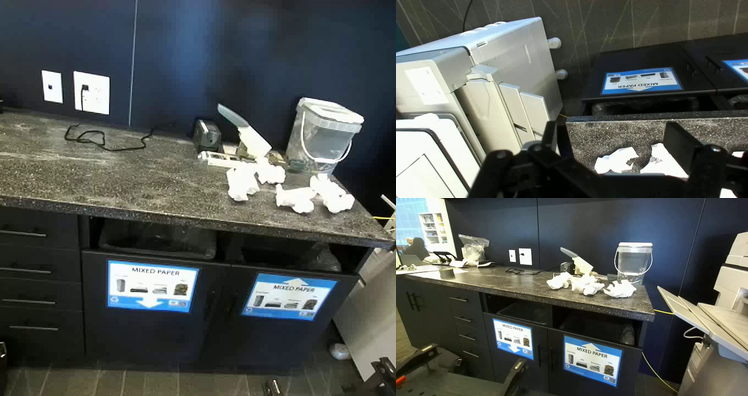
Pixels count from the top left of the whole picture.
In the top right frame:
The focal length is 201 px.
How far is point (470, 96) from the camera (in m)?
0.740
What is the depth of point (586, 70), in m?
1.477
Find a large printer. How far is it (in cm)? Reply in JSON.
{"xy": [506, 68], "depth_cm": 92.9}
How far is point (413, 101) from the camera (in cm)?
75.5
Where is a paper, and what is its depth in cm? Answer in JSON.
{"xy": [616, 160], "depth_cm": 64.4}
